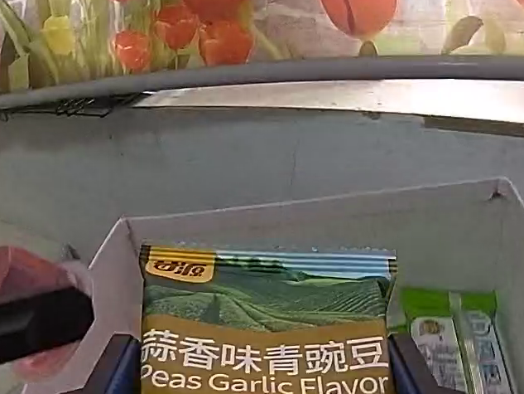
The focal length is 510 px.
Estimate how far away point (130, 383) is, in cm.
10.5
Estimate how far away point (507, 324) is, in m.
0.333
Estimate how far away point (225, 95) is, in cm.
53.5
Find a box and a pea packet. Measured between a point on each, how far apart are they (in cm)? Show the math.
Box: at (474, 237), depth ≈ 34.6 cm
Pea packet: at (267, 384), depth ≈ 10.4 cm
Offset in the image plane ≈ 15.7 cm
Depth offset = 34.6 - 10.4 = 24.2 cm
Total distance = √(offset in the image plane² + depth offset²) = √(15.7² + 24.2²) = 28.8 cm
